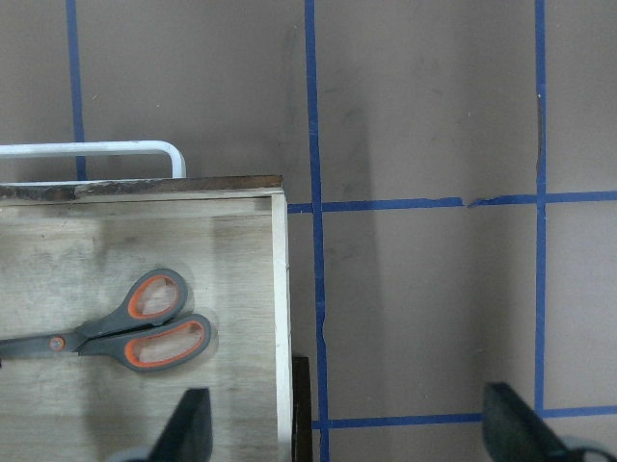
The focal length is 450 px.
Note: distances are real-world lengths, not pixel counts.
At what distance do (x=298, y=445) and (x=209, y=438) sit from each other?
19.2 cm

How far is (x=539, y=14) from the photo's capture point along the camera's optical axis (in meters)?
0.463

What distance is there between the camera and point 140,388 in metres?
0.359

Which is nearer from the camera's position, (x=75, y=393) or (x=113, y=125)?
(x=75, y=393)

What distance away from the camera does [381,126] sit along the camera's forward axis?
0.468m

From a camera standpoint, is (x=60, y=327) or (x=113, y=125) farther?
(x=113, y=125)

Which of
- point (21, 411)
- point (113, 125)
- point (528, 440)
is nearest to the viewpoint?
point (528, 440)

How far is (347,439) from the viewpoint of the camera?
0.491 m

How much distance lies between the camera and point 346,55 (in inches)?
18.19

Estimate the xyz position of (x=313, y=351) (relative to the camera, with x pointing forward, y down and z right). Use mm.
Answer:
(483, 129, 4)

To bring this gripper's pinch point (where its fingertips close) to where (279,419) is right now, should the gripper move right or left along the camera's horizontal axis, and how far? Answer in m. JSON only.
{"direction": "left", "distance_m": 0.034}

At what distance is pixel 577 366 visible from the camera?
489mm

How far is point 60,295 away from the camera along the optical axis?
0.360 metres

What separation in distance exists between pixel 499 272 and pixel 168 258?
0.341 metres

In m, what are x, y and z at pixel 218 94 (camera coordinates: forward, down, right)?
(0.463, -0.143, -0.095)

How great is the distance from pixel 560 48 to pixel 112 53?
465mm

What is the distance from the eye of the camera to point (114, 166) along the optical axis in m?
0.466

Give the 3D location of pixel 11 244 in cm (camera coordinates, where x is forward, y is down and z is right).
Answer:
(36.2, 1.0, -24.3)

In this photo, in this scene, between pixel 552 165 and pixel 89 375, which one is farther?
pixel 552 165

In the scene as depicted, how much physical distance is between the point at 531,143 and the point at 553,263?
0.428 ft

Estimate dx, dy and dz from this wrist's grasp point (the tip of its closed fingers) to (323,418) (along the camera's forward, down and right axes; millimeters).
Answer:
(328, 145, 3)

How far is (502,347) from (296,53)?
38.4cm

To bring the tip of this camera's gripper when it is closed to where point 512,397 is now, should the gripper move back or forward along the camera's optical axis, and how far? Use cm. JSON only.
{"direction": "back", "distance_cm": 2.9}

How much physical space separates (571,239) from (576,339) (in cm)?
11.1

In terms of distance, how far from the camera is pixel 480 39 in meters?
0.463

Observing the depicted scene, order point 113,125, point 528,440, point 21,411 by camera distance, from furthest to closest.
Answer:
point 113,125 → point 21,411 → point 528,440

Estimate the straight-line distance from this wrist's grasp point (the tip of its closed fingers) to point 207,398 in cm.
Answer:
4.8
